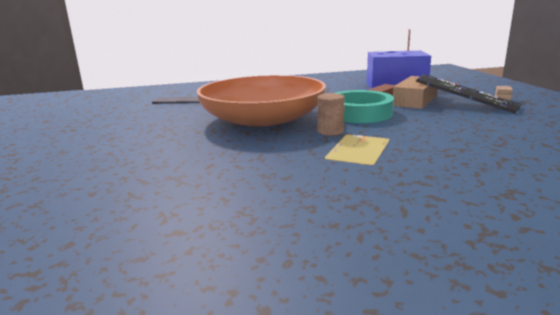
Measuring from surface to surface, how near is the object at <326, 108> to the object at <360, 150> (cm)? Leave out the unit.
0.9
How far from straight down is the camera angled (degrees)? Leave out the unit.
68
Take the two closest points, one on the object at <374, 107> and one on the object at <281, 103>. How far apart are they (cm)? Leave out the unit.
1.0
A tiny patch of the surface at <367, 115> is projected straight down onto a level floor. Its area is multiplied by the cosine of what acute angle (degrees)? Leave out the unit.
90
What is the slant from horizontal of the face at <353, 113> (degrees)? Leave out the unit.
90
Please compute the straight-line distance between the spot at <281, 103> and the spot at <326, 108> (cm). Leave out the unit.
5.7
